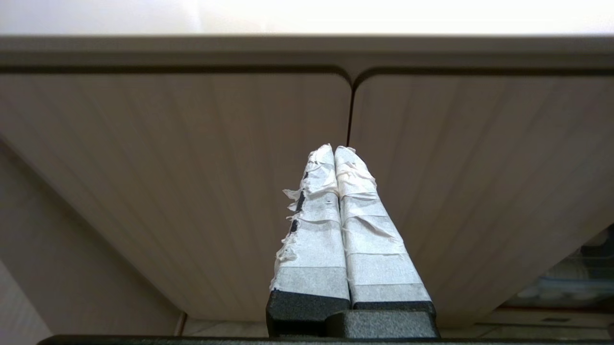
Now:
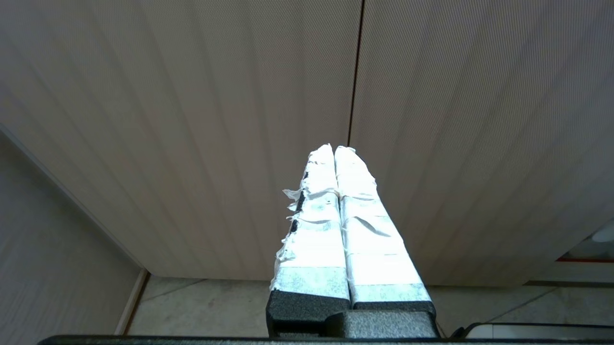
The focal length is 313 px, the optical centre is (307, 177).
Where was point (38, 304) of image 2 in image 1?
hidden
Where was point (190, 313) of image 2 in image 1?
out of view
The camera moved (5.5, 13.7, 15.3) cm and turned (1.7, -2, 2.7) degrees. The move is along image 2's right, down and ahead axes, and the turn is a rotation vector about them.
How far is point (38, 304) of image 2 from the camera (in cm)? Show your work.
Same point in image 1: hidden, so can't triangulate
Estimated depth ≈ 54.3 cm
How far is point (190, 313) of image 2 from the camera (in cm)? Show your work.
Same point in image 1: out of view, so can't triangulate
Estimated depth ≈ 86.6 cm
